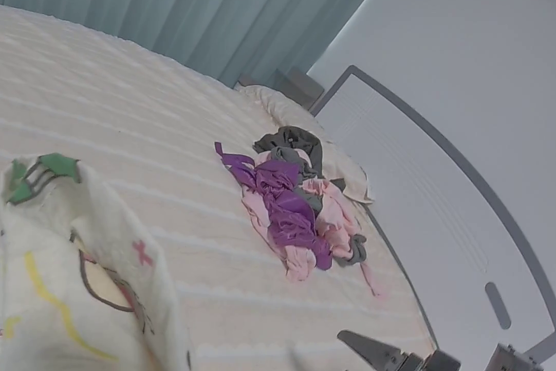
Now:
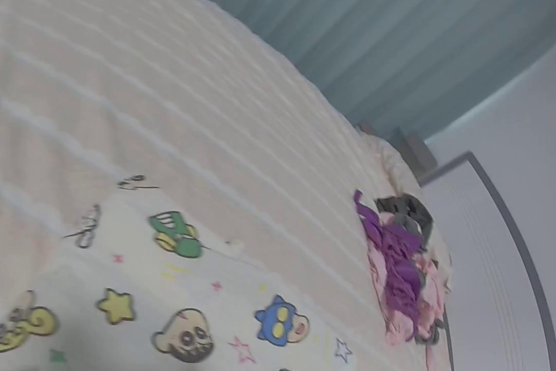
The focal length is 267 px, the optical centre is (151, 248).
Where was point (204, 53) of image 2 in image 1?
[16, 72]
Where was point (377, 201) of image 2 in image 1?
[255, 145]
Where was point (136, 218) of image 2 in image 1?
out of view
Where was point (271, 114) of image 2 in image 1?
[95, 104]
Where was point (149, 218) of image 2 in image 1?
out of view
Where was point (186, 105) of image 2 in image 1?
out of view
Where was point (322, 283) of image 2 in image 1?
[163, 252]
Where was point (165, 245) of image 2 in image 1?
out of view
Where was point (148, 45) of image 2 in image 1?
out of view
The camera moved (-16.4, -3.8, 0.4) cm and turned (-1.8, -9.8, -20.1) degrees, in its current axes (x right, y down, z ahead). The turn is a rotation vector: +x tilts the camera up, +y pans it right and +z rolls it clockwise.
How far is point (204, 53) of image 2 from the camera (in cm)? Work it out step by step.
In image 1: (16, 72)
Lens distortion: too large to triangulate
Depth ≈ 46.6 cm
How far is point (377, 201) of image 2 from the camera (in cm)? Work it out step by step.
In image 1: (255, 145)
Lens distortion: too large to triangulate
Depth ≈ 63.3 cm
